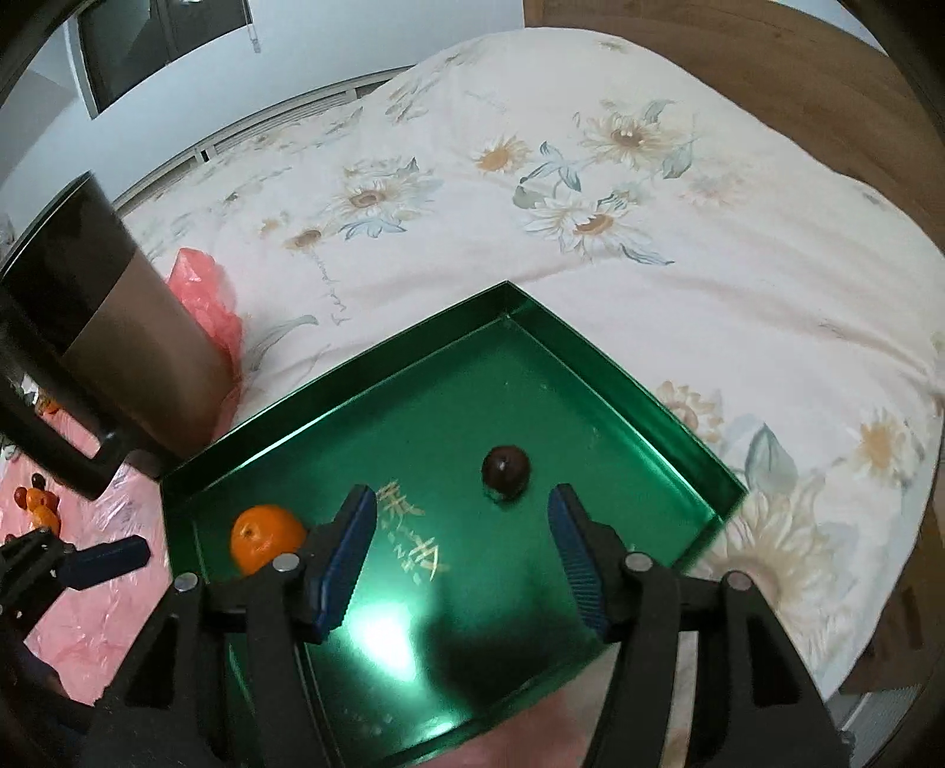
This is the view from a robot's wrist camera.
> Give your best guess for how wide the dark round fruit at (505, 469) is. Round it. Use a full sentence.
The dark round fruit at (505, 469) has a width of 3 centimeters.
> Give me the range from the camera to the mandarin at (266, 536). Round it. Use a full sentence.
Looking through the camera, the mandarin at (266, 536) is about 16 centimeters away.
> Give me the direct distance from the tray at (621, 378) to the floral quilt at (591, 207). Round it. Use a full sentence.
The 3D distance between the tray at (621, 378) and the floral quilt at (591, 207) comes to 25 centimeters.
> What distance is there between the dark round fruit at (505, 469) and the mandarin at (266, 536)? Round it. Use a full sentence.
Going straight from the dark round fruit at (505, 469) to the mandarin at (266, 536) covers 13 centimeters.
